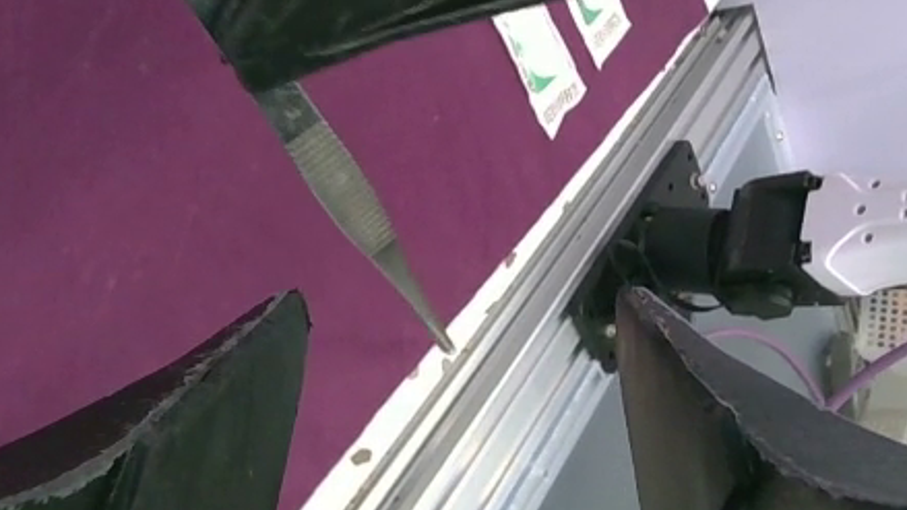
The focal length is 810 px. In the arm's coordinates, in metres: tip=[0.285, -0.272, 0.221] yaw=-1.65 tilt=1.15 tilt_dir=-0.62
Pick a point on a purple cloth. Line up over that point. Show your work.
Purple cloth: pixel (65, 193)
Spot straight below the gripper: (35, 252)
Error right in the picture ≈ 0.009 m
Error up in the picture ≈ 0.021 m
Picture right, in the arm's axes = (cos(yaw), sin(yaw)) = (cos(-1.65), sin(-1.65)) = (-0.079, -0.997)
Picture up, in the arm's axes = (-sin(yaw), cos(yaw)) = (0.997, -0.079)
Move = error right × picture right + error up × picture up = 0.009 × (-0.079, -0.997) + 0.021 × (0.997, -0.079) = (0.020, -0.011) m
New position = tip + move = (0.285, -0.272) + (0.020, -0.011) = (0.305, -0.283) m
Length of the move = √(0.020² + (-0.011)²) = 0.023 m
Lined up already (within 0.02 m)? 0.023 ≥ 0.02, so no
